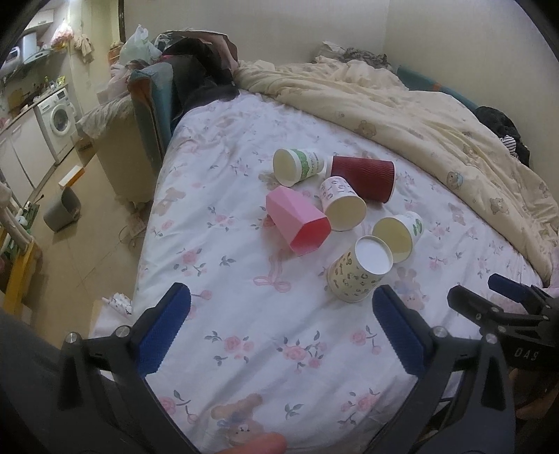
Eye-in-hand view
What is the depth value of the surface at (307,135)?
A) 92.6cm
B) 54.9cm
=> B
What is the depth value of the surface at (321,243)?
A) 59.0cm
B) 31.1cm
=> B
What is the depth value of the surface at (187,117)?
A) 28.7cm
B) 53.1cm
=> B
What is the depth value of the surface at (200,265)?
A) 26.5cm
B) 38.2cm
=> A
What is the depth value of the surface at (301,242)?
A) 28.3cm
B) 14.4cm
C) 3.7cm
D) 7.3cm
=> A
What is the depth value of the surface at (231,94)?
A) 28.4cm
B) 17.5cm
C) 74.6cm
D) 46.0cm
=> C
